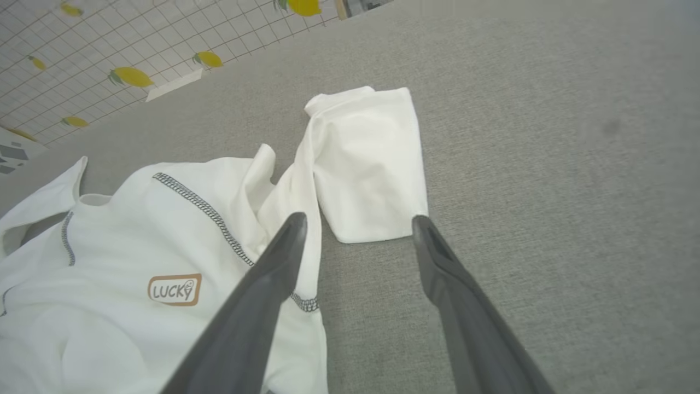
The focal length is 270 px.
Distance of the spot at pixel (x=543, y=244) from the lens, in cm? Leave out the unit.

15.8

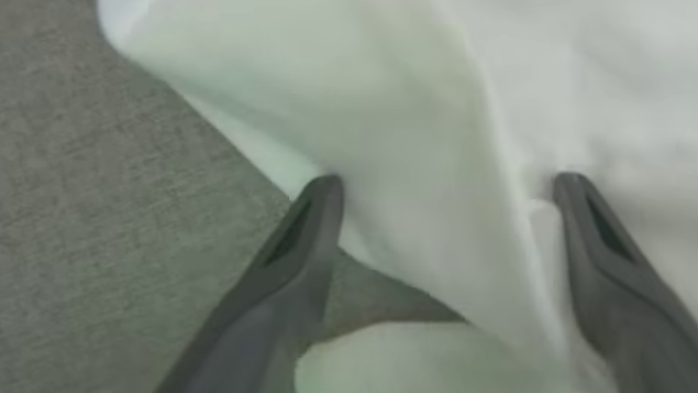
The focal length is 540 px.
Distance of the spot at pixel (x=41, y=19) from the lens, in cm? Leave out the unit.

11.3

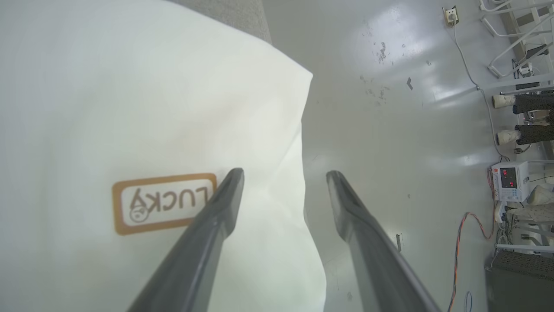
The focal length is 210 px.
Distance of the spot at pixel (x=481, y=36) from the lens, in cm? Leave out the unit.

139.9

